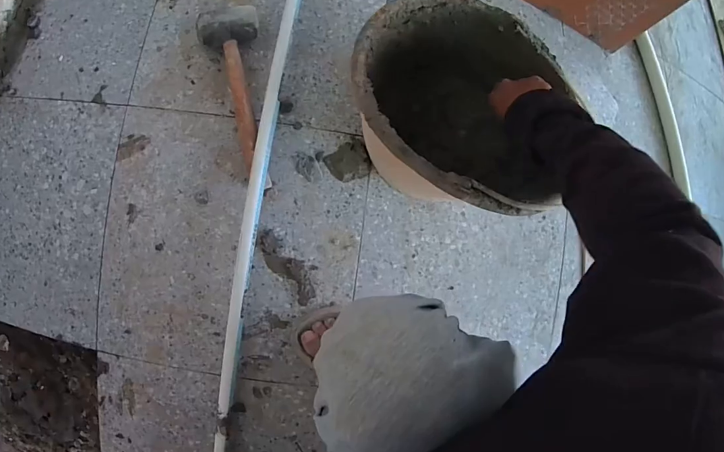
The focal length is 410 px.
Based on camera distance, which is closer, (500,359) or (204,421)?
(500,359)

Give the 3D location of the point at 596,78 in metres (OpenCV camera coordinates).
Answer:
(0.511, -0.304, 0.725)

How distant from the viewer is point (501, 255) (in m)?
0.675

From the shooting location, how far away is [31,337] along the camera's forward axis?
1.669 ft

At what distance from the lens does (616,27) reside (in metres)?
0.658

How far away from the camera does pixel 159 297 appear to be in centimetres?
54.6

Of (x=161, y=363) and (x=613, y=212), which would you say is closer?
(x=613, y=212)

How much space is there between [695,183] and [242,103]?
3.555ft

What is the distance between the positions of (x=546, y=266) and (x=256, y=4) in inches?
26.93

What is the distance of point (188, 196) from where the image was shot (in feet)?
1.827

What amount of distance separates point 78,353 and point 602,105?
1.101 meters

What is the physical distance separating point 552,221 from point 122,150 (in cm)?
74.5

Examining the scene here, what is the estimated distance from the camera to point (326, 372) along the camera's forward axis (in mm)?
262

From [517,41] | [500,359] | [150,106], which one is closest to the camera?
[500,359]

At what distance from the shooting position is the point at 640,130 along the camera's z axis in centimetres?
76.0

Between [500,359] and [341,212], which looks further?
[341,212]

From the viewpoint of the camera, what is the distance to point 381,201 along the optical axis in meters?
0.627

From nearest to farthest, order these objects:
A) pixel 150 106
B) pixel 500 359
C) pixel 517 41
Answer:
pixel 500 359
pixel 517 41
pixel 150 106

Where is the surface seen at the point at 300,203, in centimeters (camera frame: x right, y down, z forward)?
(-9.0, -3.3, 59.7)

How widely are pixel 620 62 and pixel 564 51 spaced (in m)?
0.207

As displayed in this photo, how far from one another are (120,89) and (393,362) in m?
0.573

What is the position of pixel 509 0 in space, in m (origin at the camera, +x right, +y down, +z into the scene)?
(0.299, -0.433, 0.670)

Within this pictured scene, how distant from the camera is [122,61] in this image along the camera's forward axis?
0.529 metres
